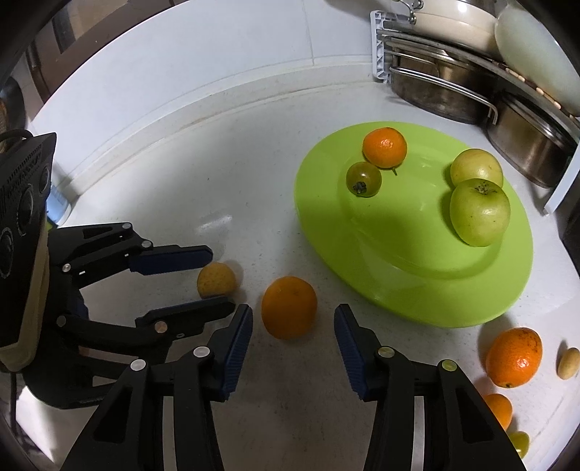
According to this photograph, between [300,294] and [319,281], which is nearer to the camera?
[300,294]

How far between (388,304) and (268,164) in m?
0.180

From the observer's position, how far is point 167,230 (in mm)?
195

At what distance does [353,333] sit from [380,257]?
6.3cm

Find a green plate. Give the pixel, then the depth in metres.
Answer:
[416, 290], 0.116 metres

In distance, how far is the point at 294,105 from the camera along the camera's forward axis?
0.302m

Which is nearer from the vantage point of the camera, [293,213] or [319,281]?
[319,281]

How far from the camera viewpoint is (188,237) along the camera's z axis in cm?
18.5

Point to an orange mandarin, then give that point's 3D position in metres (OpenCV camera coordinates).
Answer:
(384, 146), at (0.076, -0.086, 0.162)

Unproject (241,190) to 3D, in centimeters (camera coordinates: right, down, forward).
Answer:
(-5.0, -5.6, 20.5)

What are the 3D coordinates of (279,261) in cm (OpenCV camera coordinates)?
(-1.0, 0.8, 15.8)

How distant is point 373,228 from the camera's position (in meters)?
0.153

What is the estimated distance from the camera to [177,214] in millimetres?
205

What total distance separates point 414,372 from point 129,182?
1.316 feet

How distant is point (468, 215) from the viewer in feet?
0.370

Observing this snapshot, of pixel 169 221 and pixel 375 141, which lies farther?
pixel 169 221

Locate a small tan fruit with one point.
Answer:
(567,363)

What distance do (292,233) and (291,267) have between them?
2.9 centimetres

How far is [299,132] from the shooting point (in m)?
0.249

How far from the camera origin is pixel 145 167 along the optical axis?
28.6 cm

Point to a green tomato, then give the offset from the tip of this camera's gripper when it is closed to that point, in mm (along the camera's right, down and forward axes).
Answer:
(363, 179), offset (50, -88, 23)

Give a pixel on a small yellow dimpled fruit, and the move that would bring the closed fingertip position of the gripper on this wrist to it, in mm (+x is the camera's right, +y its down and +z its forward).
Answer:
(216,279), offset (-50, -18, 5)

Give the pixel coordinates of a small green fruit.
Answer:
(520, 444)
